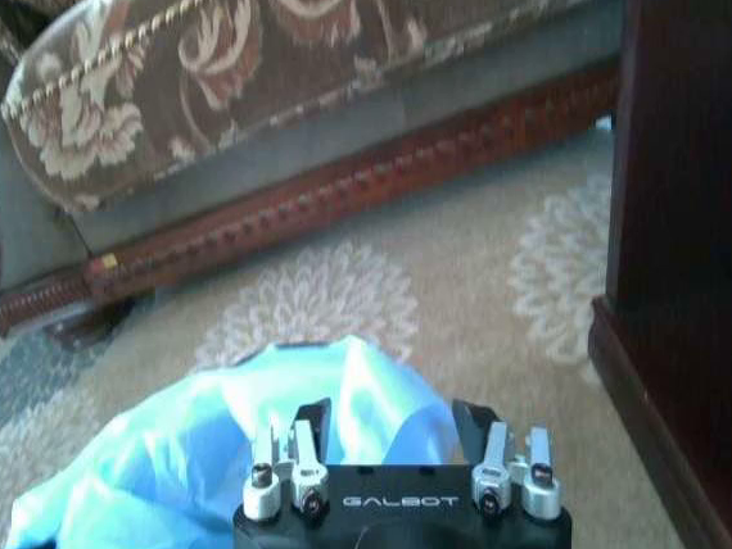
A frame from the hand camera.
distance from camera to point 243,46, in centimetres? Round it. 62 cm, roughly.
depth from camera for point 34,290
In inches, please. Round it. I'd say 34 in.
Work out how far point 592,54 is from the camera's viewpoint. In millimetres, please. 736 mm from the camera.
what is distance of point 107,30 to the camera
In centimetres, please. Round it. It's about 63 cm away.
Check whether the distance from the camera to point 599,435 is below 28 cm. nope
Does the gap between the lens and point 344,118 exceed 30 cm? yep
